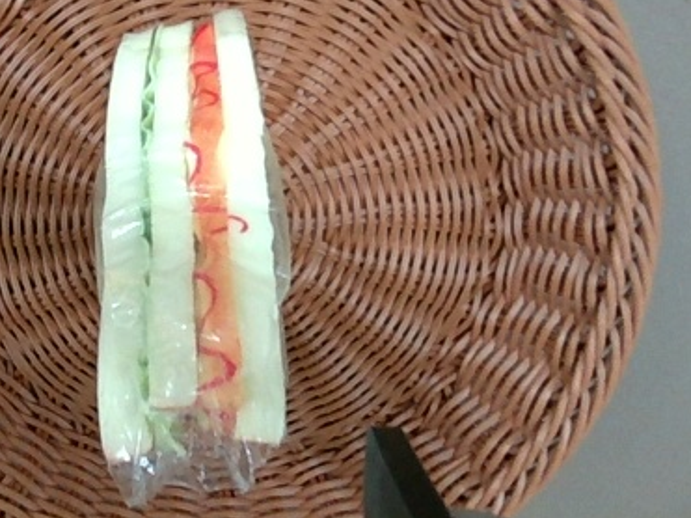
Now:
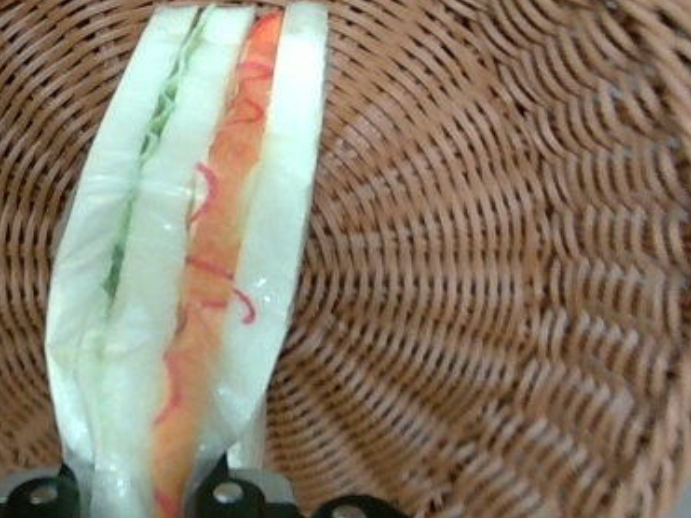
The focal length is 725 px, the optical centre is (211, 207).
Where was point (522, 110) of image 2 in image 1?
[448, 39]
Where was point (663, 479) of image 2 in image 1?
[624, 319]
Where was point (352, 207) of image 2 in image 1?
[322, 145]
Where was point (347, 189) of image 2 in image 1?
[314, 130]
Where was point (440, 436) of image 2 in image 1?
[438, 334]
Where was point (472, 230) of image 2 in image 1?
[427, 147]
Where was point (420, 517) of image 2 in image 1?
[435, 408]
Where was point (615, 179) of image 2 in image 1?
[534, 79]
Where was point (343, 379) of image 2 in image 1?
[344, 298]
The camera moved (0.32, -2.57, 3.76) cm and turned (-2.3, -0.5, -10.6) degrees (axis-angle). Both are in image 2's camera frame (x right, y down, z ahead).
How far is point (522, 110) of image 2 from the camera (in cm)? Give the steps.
Match in image 1: (448, 39)
Lens distortion: small
Without the rotation = (448, 39) rotated by (2.3, 0.5, 10.6) degrees = (487, 55)
Parallax in y = 55 - 110 = -55 px
Pixels from centre = 55 - 207 = -152 px
Depth = (focal length * move down - pixels from centre * move ahead) / parallax = (725 * (-2.57) - (-152) * 3.76) / (-55) = (-1863.25 - (-571.52)) / (-55) = -1291.73 / (-55) = 23.5 cm
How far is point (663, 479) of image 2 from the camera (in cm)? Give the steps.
Match in image 1: (624, 319)
Lens distortion: small
Without the rotation = (624, 319) rotated by (2.3, 0.5, 10.6) degrees = (604, 364)
Parallax in y = 364 - 479 = -115 px
Pixels from centre = 364 - 207 = 157 px
Depth = (focal length * move down - pixels from centre * move ahead) / parallax = (725 * (-2.57) - 157 * 3.76) / (-115) = (-1863.25 - 590.32) / (-115) = -2453.57 / (-115) = 21.3 cm
